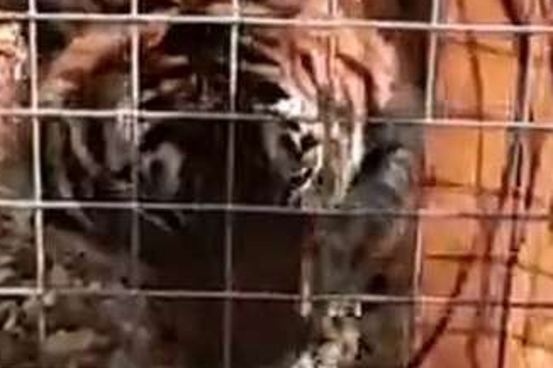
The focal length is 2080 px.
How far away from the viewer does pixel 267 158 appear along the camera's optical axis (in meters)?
2.37

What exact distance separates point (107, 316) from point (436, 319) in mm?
878

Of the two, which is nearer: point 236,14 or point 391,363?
point 236,14

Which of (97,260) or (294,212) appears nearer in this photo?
(294,212)

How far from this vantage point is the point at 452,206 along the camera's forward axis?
8.00ft

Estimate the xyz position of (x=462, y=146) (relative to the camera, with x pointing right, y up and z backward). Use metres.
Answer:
(0.22, 0.04, -2.42)

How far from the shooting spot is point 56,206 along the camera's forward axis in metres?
2.24

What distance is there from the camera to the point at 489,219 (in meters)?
2.41

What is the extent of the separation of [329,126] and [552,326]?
15.6 inches

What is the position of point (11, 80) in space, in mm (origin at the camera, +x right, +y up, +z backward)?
(-440, 171, -3475)

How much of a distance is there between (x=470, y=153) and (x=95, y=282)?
0.71 metres

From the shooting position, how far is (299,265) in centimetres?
249

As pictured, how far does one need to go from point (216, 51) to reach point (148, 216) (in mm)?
204

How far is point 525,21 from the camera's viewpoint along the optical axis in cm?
236

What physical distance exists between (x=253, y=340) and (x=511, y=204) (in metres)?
0.38

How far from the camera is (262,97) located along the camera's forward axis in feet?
7.90

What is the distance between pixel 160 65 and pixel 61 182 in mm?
196

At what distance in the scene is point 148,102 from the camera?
236cm

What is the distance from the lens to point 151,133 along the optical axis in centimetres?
236

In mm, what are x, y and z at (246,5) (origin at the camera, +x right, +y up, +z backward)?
(-34, 207, -2430)
